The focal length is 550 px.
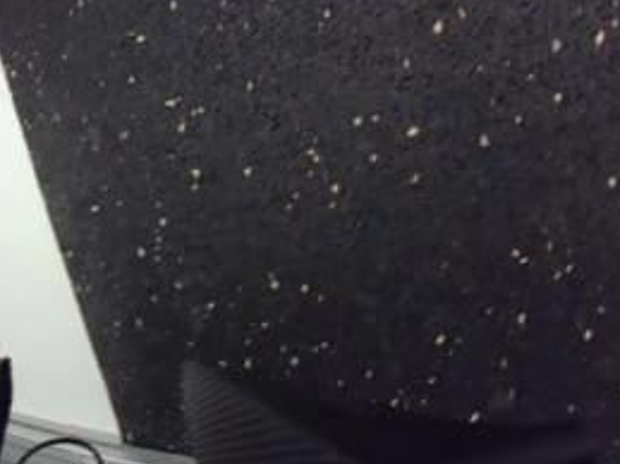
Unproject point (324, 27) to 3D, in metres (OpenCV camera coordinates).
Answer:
(0.014, -0.114, 0.297)

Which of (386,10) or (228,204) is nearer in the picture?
(386,10)

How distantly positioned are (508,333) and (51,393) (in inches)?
18.72

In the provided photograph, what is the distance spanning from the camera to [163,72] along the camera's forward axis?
1.131 ft

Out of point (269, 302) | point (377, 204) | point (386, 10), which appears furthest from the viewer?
point (269, 302)

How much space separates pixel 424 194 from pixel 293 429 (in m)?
0.251

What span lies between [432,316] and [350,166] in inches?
4.00

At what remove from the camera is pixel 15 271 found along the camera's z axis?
1.626 ft

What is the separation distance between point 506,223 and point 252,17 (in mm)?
188

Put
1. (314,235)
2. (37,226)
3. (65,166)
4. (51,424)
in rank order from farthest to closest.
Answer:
(51,424) > (37,226) > (65,166) > (314,235)

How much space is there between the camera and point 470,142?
11.30 inches

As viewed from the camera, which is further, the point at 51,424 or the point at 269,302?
the point at 51,424

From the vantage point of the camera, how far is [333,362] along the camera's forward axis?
36.2 cm

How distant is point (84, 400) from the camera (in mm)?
509

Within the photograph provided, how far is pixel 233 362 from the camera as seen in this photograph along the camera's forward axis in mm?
397

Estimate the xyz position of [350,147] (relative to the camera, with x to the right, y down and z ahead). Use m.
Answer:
(0.025, -0.048, 0.314)

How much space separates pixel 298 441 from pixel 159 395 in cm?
40.9

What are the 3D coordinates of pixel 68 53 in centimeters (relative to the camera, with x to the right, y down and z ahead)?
(-17.7, -13.9, 37.0)

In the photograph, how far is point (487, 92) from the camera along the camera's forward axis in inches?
10.83

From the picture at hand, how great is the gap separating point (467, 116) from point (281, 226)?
0.137 meters

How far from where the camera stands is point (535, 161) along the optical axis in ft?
0.904

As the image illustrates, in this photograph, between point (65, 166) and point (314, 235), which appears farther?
point (65, 166)

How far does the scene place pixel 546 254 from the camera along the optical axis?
28.7 cm
